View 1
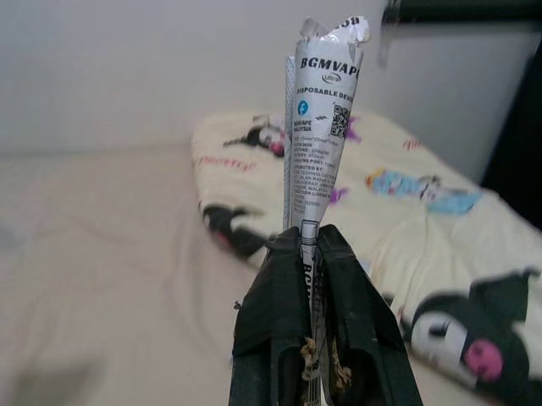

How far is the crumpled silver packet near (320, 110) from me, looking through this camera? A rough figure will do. Around 10 cm
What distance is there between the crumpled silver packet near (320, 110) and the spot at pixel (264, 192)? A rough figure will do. Around 61 cm
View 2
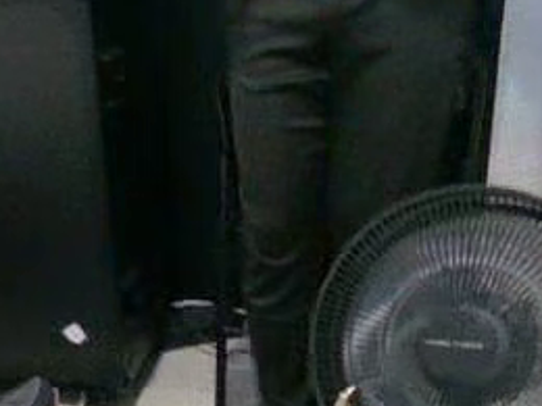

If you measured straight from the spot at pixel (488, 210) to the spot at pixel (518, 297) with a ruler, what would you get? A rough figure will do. Around 10 cm
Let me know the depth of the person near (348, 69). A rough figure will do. Around 123 cm
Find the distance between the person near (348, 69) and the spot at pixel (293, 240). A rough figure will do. Around 25 cm
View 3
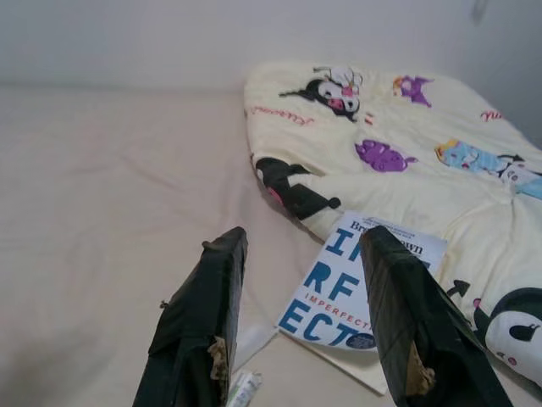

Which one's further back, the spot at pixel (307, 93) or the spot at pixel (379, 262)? The spot at pixel (307, 93)
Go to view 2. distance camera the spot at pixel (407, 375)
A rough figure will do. Around 95 cm
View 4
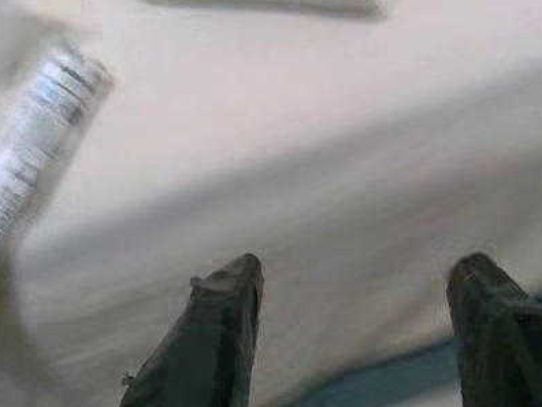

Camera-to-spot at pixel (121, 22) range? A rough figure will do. Around 28 cm
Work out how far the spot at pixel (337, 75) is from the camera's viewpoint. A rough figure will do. Around 23 cm
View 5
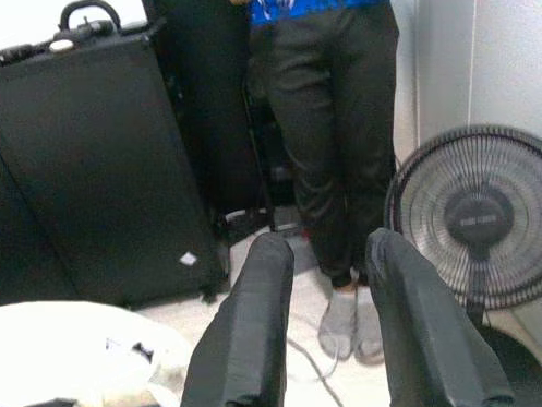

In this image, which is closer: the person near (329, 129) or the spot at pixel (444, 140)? The spot at pixel (444, 140)
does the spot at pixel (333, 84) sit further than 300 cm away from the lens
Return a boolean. False
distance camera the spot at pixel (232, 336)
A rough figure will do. Around 7 cm
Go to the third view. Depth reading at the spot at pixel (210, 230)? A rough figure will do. Around 54 cm
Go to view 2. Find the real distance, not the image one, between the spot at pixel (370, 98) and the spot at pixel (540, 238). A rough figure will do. Around 36 cm
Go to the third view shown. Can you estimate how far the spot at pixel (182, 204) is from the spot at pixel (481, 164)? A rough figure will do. Around 57 cm
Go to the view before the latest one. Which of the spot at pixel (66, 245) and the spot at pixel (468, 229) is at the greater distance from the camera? The spot at pixel (468, 229)
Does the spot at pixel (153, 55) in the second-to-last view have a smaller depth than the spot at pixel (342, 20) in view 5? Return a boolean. True
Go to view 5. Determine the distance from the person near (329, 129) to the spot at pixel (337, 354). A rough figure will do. Around 59 cm
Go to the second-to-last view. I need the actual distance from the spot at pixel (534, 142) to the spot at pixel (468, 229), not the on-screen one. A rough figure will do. Around 5 cm
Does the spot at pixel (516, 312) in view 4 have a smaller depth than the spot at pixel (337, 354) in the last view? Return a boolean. True
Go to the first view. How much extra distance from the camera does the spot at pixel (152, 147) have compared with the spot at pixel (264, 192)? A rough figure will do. Around 28 cm
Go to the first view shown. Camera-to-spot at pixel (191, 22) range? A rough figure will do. Around 86 cm
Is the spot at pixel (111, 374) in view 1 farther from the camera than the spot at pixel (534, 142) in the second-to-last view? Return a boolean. True
